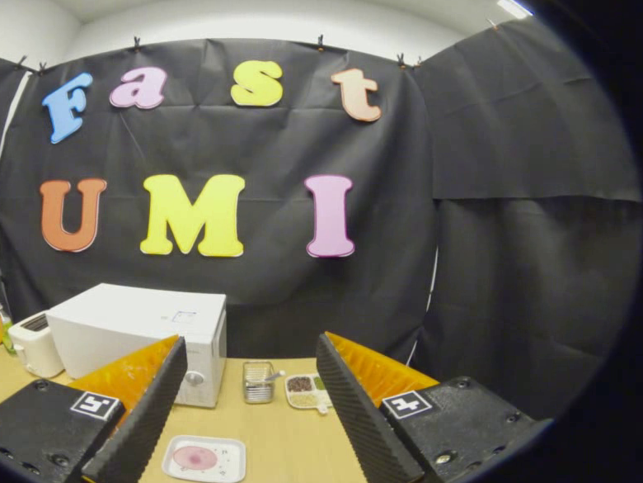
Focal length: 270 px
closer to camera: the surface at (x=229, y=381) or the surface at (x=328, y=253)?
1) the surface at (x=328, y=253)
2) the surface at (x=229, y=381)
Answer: 2)
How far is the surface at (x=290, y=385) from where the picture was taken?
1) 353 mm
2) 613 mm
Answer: 2)
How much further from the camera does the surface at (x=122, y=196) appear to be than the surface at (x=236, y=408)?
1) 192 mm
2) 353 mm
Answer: 1)
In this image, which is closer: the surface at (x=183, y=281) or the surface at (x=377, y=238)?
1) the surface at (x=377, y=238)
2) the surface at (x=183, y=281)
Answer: 2)
